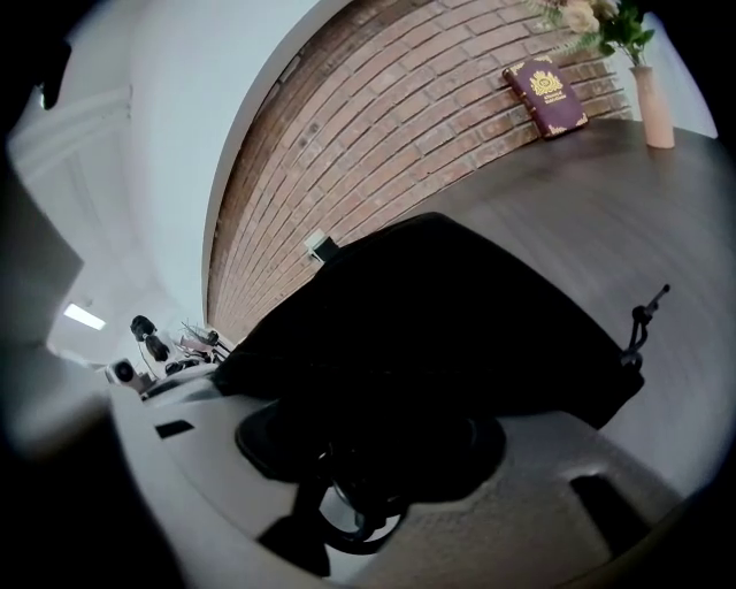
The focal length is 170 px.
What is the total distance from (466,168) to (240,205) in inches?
41.77

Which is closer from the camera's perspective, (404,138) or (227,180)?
(404,138)

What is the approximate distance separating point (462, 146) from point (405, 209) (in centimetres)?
28.2

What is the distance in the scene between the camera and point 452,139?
0.391 m

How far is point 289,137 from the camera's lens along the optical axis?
0.500 meters

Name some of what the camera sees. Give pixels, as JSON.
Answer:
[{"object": "raised bag", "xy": [461, 311]}]

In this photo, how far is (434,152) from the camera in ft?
1.423

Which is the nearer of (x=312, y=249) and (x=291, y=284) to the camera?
(x=312, y=249)

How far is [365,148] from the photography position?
19.02 inches

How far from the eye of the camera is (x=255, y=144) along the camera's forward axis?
1.747 feet

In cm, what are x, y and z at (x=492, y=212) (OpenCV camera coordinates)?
(19.8, -12.2, 22.8)

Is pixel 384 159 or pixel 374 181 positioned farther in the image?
pixel 374 181

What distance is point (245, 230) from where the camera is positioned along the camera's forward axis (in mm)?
887

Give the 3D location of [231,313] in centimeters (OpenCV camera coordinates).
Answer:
(-181.7, 33.1, 194.9)

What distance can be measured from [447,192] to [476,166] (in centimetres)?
14.2

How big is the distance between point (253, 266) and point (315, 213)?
720 millimetres

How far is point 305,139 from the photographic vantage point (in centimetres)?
49.8

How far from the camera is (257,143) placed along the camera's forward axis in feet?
1.736
